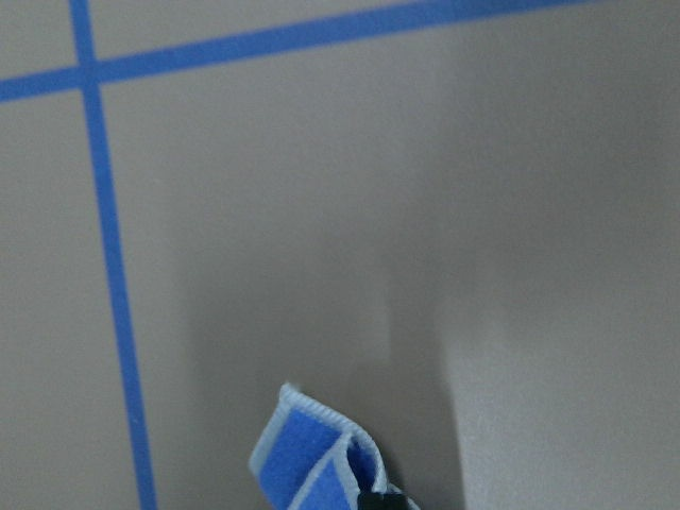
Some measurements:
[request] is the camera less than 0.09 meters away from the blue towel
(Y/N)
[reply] N
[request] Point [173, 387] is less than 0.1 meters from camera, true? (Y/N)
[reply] N
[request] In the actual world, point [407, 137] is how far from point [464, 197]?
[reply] 0.030 meters
